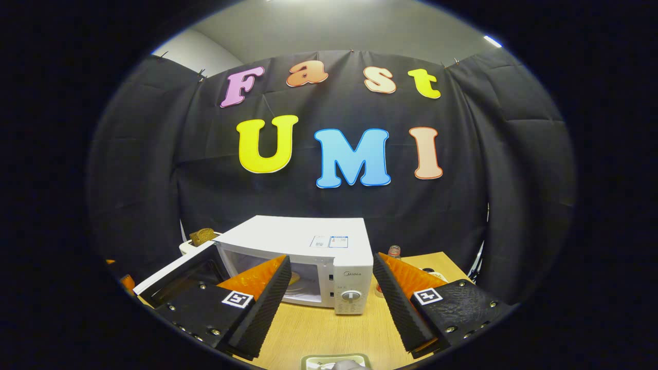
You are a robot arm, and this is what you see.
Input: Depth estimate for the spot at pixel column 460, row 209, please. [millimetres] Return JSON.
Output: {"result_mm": 659}
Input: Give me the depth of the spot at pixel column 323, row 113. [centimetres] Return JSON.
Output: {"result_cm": 70.2}
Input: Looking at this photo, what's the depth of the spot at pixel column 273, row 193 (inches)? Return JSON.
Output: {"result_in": 29.0}
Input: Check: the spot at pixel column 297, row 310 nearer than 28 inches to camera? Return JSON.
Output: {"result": true}
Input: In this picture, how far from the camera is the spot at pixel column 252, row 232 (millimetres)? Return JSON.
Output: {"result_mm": 410}
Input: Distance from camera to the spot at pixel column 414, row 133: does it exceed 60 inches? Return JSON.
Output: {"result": false}
